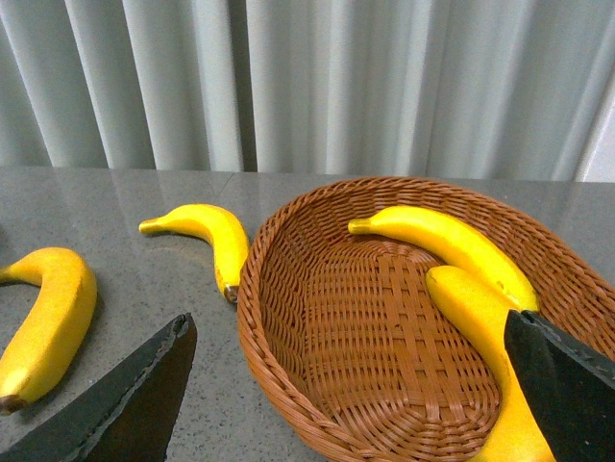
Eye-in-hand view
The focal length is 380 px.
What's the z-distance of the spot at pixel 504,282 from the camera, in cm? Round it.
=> ~30 centimeters.
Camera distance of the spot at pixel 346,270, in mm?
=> ~373 millimeters.
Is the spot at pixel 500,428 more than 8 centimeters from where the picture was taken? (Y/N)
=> Y.
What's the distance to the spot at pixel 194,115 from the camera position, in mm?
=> ~645 millimeters.
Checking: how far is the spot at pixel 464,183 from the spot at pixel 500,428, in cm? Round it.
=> ~48 centimeters.
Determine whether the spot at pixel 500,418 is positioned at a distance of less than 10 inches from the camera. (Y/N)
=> Y.
